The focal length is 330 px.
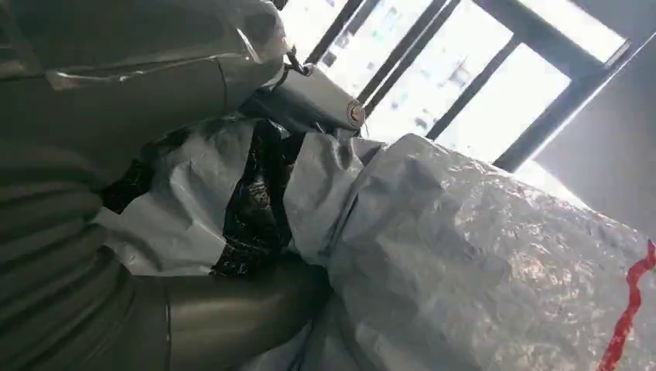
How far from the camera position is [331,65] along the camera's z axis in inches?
105.59

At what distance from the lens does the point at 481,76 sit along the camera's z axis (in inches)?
94.07

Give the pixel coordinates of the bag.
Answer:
(433,256)

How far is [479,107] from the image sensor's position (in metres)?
2.420
